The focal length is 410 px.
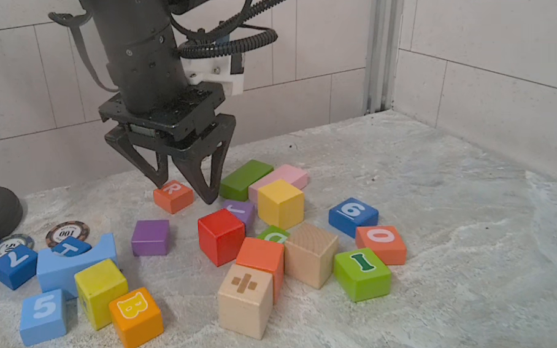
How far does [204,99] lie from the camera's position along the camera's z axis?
0.31 metres

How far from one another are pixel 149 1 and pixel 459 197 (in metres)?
0.34

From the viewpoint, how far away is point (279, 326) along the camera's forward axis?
308mm

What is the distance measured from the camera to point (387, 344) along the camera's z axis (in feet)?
0.99

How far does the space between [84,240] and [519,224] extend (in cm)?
39.4

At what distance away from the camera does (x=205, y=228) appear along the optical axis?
351 millimetres

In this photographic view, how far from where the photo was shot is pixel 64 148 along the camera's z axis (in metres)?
0.52

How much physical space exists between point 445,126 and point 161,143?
16.90 inches

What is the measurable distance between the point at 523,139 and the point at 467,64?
10.4cm

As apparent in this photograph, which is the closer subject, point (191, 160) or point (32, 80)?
point (191, 160)

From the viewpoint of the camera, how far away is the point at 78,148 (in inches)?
20.67

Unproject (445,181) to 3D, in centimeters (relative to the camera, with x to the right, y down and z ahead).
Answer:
(16.5, 0.6, 47.9)

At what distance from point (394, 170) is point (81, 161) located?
39.9 cm

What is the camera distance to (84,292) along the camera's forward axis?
282 mm

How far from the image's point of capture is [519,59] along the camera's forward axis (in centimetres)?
50.5

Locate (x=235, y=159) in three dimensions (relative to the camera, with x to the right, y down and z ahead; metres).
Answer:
(-0.058, -0.016, 0.524)

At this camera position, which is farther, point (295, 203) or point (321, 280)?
point (295, 203)

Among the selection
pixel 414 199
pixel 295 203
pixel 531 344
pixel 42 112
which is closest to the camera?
pixel 531 344

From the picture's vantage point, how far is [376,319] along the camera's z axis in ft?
1.05

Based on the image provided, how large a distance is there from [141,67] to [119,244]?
169 mm

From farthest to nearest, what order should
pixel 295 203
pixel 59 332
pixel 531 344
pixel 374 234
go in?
1. pixel 295 203
2. pixel 374 234
3. pixel 531 344
4. pixel 59 332

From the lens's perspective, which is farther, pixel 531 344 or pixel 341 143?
pixel 341 143

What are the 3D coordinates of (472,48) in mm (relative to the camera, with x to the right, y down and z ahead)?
(223, -143, 550)
